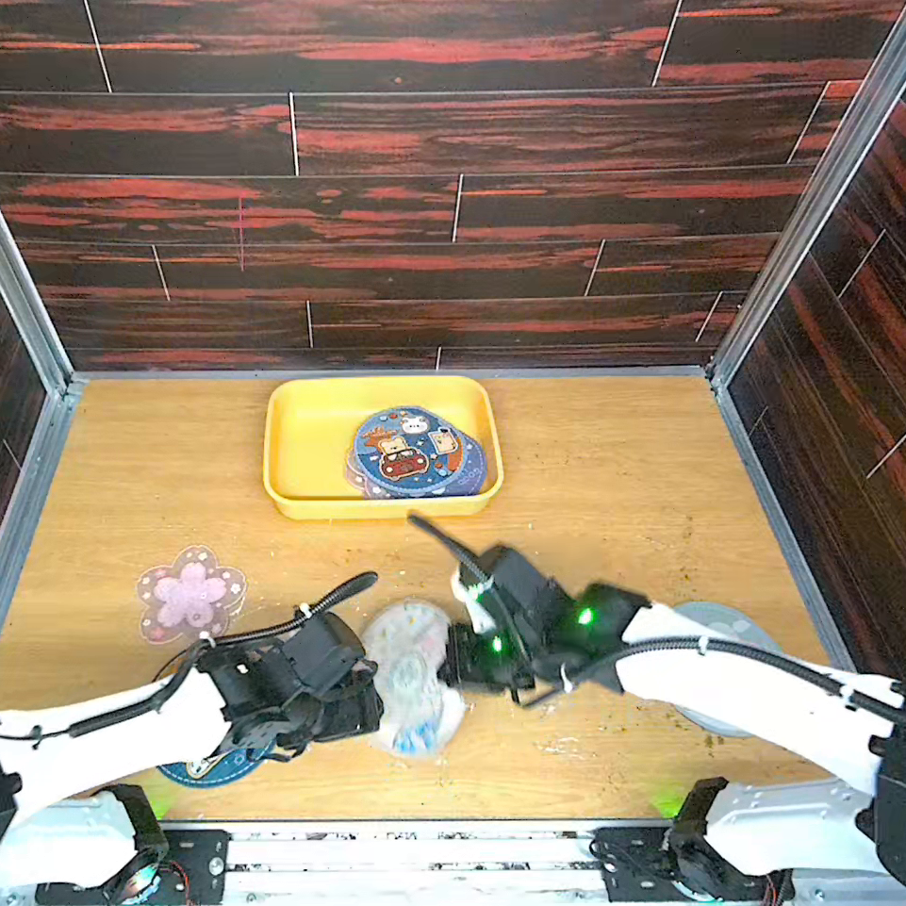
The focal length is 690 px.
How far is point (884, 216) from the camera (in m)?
0.877
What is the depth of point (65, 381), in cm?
124.0
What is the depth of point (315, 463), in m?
1.085
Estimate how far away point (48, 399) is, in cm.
124.2
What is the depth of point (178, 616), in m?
0.934
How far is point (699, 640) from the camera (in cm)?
52.7
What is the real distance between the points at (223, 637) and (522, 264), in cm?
72.8
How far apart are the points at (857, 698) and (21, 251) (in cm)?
113.2
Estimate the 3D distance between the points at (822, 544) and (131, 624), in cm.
98.0
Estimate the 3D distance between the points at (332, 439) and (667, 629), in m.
0.647
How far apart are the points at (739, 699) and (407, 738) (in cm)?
42.1
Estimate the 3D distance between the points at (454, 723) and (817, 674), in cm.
39.4
